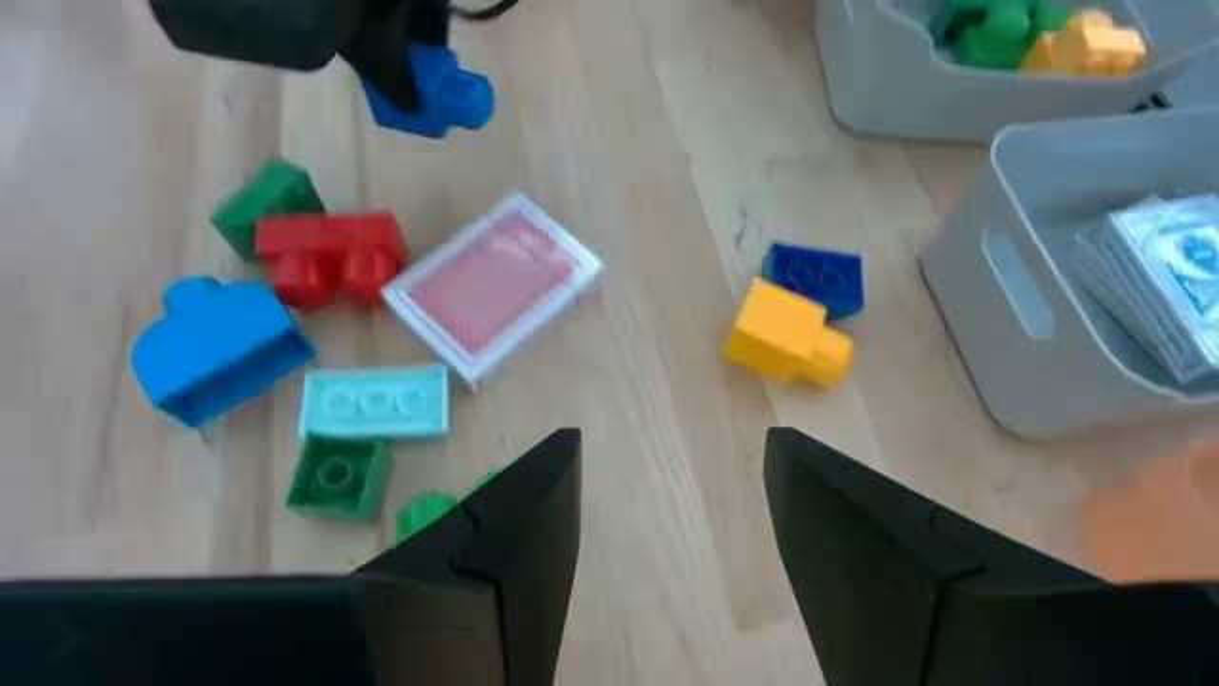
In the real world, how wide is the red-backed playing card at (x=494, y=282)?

0.091 m

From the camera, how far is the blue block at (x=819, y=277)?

0.313 m

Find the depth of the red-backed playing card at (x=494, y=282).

0.305 m

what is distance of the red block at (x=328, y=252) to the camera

0.295 m

